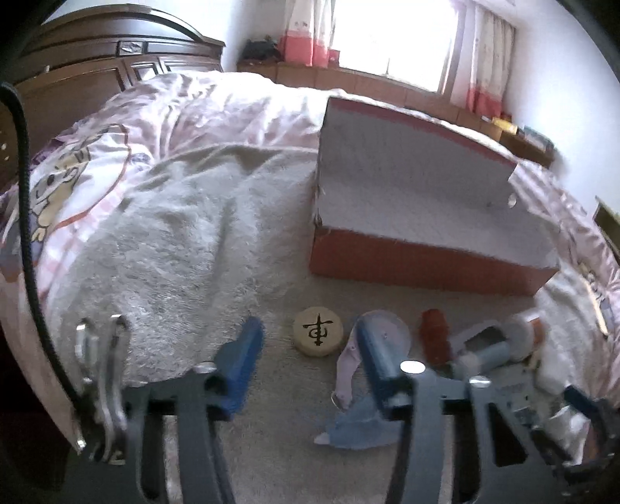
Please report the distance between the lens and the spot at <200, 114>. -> roughly 41.5 centimetres
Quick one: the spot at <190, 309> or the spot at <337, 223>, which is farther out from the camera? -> the spot at <337, 223>
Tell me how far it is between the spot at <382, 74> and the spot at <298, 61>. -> roughly 98.9 centimetres
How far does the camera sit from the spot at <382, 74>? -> roughly 200.1 centimetres
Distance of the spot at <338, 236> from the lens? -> roughly 14.2 centimetres
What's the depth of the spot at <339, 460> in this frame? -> roughly 9.7 centimetres
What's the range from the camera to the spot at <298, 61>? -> roughly 171.9 centimetres
